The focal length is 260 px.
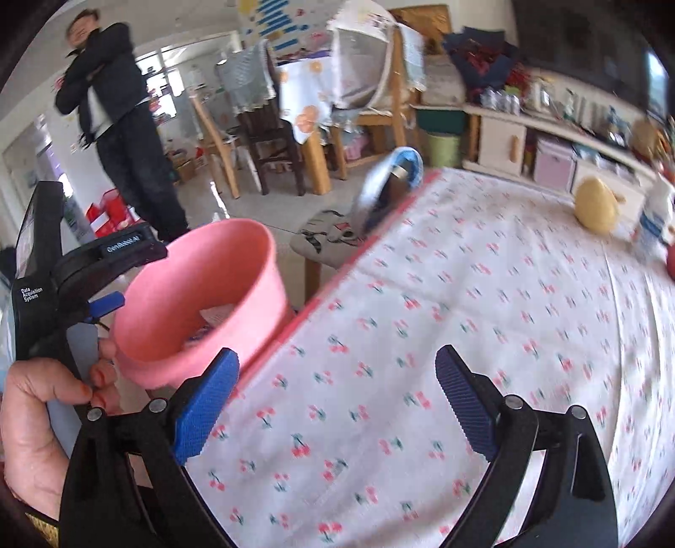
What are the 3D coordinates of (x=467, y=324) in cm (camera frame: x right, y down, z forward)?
(10.7, 3.8, 19.8)

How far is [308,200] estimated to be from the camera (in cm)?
141.8

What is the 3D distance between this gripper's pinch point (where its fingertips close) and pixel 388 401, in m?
0.071

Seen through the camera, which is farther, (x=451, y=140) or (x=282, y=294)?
(x=451, y=140)

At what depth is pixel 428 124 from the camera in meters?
1.263

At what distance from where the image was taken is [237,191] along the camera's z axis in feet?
5.515

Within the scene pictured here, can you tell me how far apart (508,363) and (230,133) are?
186.0cm

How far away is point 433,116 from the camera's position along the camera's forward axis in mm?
1196

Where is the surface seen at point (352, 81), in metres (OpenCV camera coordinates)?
(0.067, -1.014, 1.050)

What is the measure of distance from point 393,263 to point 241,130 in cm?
155.3

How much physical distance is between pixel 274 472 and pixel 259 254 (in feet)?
0.718

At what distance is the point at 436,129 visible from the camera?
125.3 centimetres

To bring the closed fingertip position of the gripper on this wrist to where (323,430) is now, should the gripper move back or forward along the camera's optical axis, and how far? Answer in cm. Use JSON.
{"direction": "forward", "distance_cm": 3.0}

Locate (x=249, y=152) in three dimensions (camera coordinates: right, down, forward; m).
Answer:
(-0.563, -0.798, 1.430)

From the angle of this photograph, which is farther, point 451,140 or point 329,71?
point 451,140

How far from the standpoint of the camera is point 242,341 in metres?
0.200

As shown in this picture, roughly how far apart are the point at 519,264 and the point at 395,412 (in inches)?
7.96

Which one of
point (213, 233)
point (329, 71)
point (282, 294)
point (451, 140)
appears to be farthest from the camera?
point (451, 140)

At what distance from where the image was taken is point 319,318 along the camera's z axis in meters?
0.232

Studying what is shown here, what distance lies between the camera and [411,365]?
18.4 centimetres

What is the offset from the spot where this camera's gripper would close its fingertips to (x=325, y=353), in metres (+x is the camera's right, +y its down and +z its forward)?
(-0.013, 0.024, 0.076)

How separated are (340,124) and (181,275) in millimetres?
1252

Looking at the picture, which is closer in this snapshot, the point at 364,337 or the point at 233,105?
the point at 364,337

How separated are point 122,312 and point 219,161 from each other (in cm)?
185.2

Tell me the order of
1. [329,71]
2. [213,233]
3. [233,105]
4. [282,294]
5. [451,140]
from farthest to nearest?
[451,140] → [233,105] → [329,71] → [213,233] → [282,294]

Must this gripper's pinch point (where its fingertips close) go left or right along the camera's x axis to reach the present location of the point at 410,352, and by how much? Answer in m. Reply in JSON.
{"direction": "right", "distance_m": 0.054}

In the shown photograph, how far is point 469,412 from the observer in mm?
73
